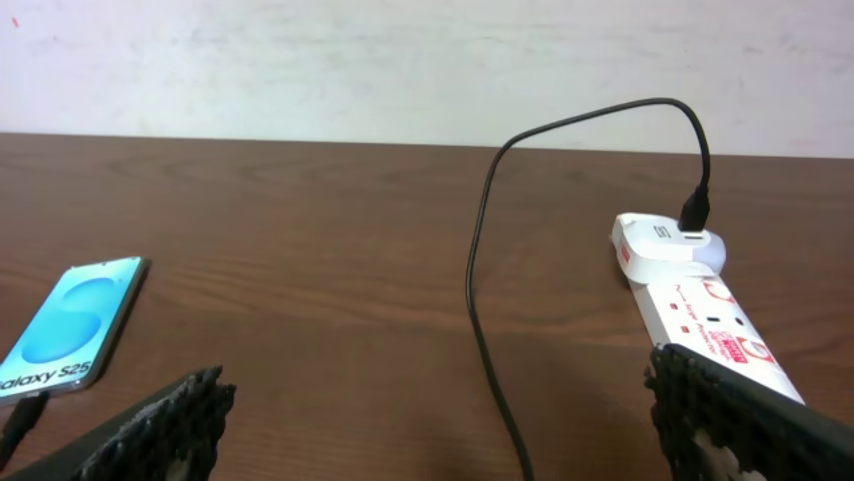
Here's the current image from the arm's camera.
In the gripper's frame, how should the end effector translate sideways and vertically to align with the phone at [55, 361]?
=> 25.9 cm left; 13.2 cm down
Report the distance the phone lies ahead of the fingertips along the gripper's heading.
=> Roughly 16.4 cm
